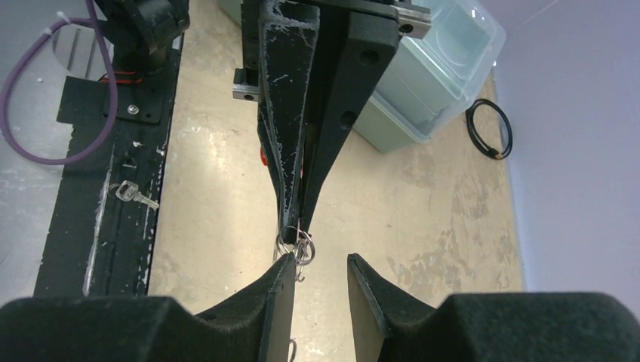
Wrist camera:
| the surface at [44, 25] z distance from camera | 43 centimeters |
| farther from camera (the surface at [265, 17] vs the black strip at pixel [83, 227]) | the black strip at pixel [83, 227] |
| further back: the surface at [455, 195] or the surface at [217, 291] | the surface at [455, 195] |
| camera range to the surface at [332, 23] | 13 centimeters |
| measured depth of the surface at [510, 274] | 68 centimeters |
| sensor-to-surface at [395, 207] distance | 60 centimeters |
